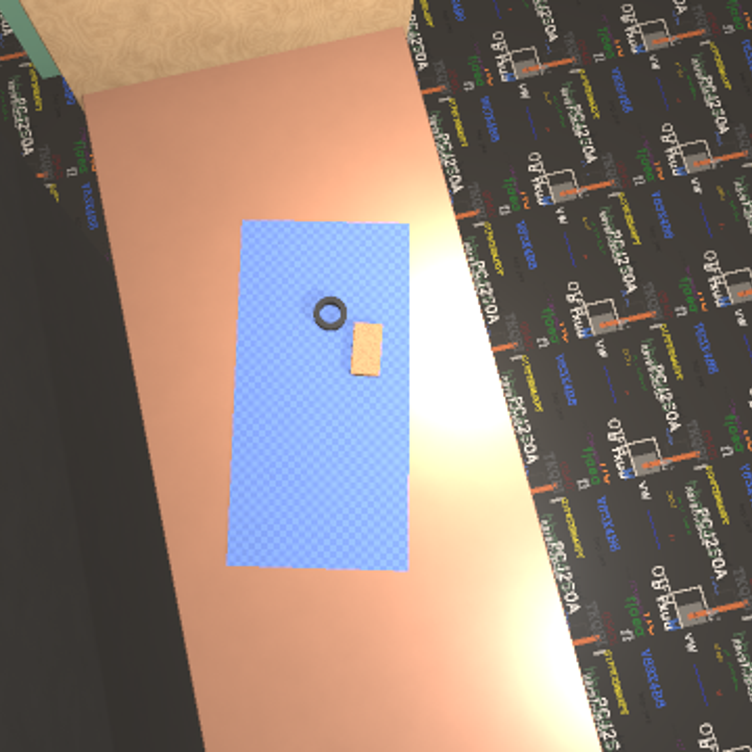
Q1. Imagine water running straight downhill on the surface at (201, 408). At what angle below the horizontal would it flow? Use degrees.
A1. 0 degrees

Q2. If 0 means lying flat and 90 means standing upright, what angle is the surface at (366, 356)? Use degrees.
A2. 0 degrees

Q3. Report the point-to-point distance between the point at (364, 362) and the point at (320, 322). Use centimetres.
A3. 8.8 cm

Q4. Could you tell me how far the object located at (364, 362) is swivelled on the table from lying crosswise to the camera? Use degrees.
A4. 86 degrees

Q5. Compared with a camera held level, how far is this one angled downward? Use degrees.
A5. 79 degrees

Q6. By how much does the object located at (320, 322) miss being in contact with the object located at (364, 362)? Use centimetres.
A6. 1.4 cm

